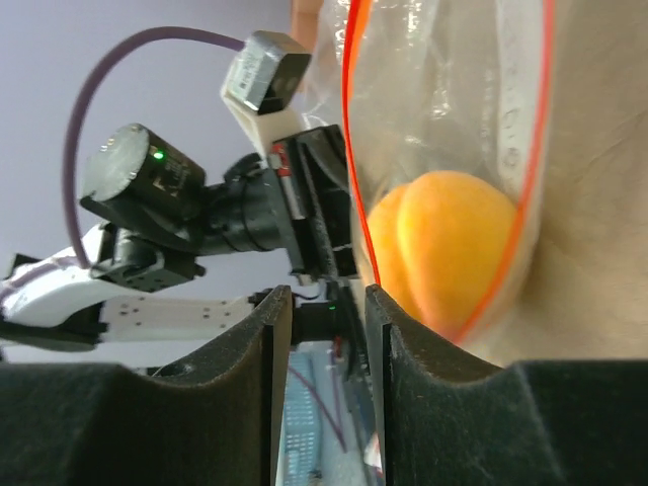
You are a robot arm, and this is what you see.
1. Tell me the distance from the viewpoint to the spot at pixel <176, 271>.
Around 0.318 m.
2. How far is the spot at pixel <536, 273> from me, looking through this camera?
Depth: 0.187 m.
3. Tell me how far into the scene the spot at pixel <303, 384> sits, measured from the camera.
Depth: 0.967 m.
